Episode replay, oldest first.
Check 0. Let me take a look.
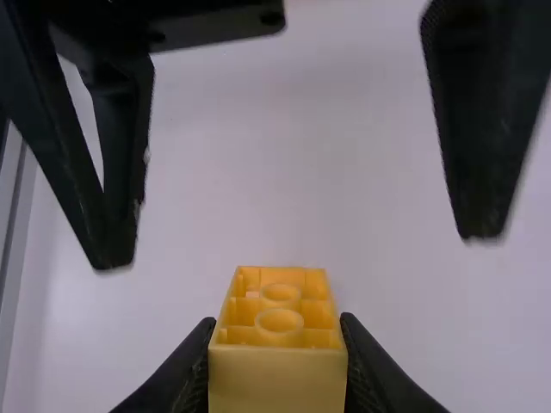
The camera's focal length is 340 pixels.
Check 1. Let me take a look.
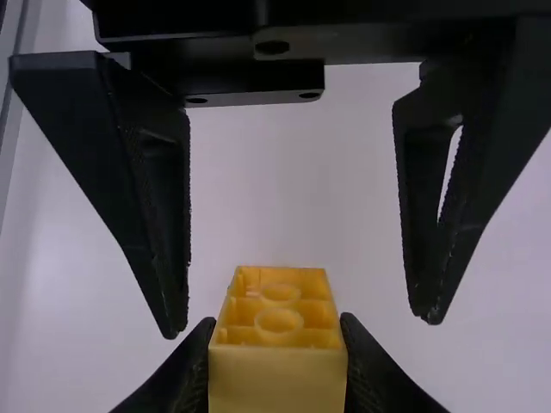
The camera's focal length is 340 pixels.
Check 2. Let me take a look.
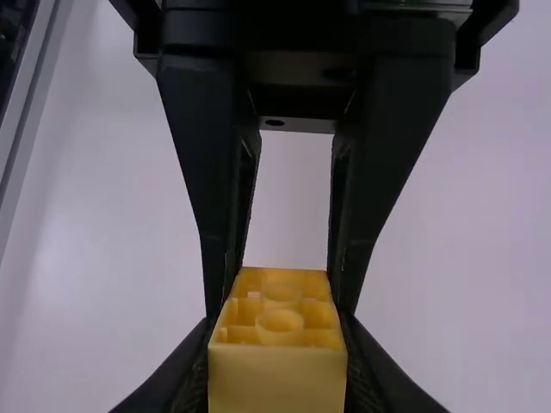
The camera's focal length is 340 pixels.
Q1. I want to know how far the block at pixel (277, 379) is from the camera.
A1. 7.6 cm

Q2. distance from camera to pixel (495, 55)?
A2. 36.2 cm

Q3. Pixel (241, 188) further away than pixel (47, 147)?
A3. no

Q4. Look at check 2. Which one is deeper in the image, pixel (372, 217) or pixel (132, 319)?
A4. pixel (132, 319)

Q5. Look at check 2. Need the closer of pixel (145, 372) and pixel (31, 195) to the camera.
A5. pixel (145, 372)

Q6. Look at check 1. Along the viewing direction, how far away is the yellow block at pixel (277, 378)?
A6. 7.5 cm

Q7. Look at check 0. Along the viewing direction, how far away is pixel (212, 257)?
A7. 31.4 cm

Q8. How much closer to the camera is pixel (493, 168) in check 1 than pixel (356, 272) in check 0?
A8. 21.7 cm

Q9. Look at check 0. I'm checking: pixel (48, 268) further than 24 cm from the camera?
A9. yes

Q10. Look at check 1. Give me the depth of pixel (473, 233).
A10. 8.3 cm

